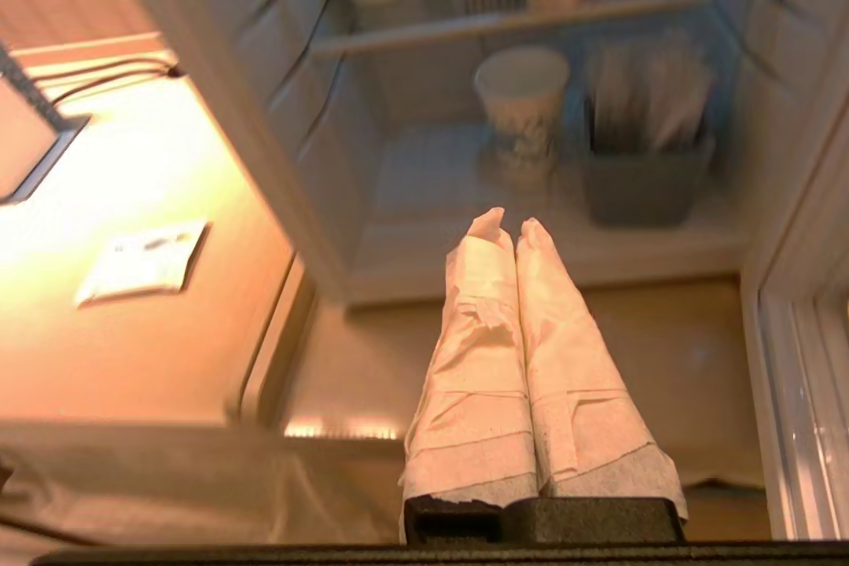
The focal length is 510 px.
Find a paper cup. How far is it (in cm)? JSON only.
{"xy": [520, 81], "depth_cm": 40.5}
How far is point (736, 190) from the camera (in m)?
0.390
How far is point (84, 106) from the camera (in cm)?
82.1
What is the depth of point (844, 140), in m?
0.253
